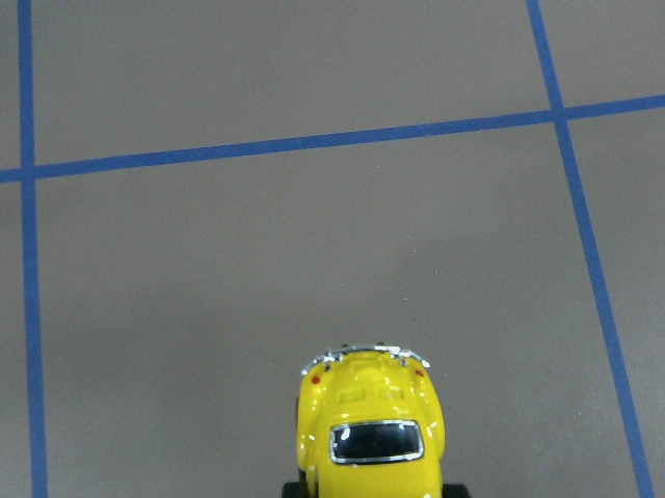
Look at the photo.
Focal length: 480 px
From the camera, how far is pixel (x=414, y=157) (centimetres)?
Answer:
35.4
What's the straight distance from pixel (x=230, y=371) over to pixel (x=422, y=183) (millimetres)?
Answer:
190
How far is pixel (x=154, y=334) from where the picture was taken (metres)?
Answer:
0.328
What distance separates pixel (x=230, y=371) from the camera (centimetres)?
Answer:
32.5
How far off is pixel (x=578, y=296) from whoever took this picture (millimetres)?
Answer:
338
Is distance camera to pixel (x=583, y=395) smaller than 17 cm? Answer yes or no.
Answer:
no
